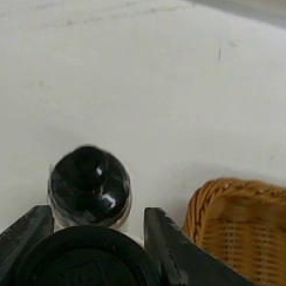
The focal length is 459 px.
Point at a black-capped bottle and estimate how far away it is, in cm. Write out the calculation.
Pixel: (89, 187)
Edge pixels: (48, 187), (130, 187)
Apparent span = 130 − 48 = 82 px
Real span ≈ 5.8 cm
Distance = focal length × real span / apparent span = 459 × 5.8 / 82 = 32.5 cm
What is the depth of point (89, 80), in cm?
49.1
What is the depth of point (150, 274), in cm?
9.7
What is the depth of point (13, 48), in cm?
51.0
